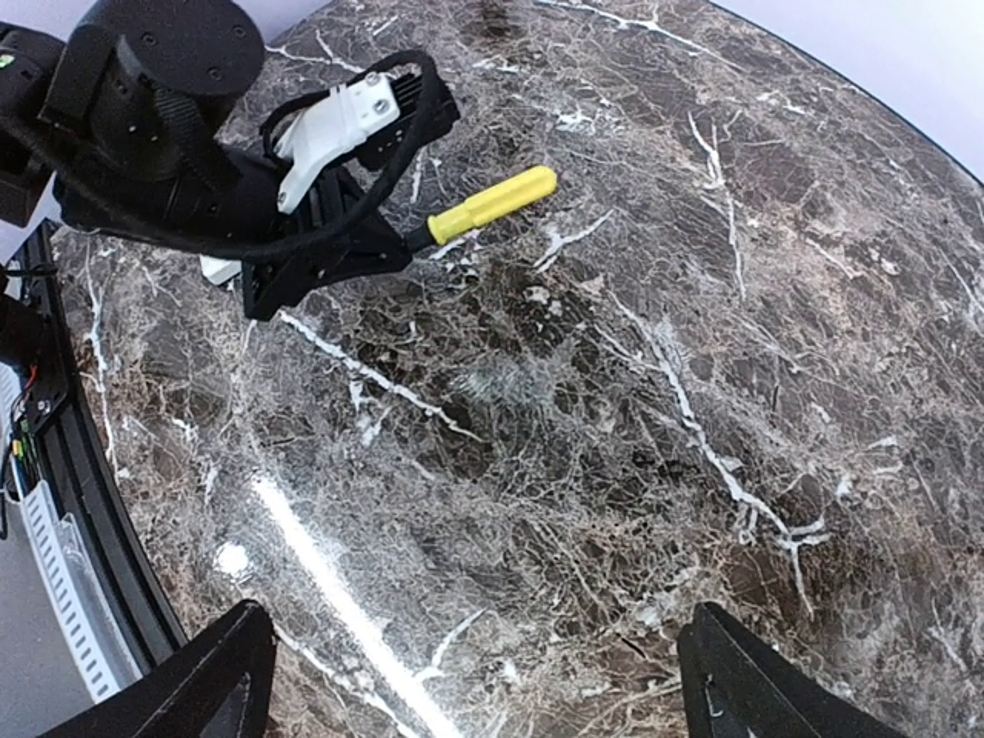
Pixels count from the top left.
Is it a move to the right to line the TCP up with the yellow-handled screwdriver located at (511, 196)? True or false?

True.

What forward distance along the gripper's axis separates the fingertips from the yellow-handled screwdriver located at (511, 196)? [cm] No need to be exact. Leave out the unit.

25

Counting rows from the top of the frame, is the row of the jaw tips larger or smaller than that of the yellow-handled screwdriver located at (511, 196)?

Larger.

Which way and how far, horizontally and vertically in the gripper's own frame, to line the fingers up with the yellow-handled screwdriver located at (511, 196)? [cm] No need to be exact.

right 2; up 5

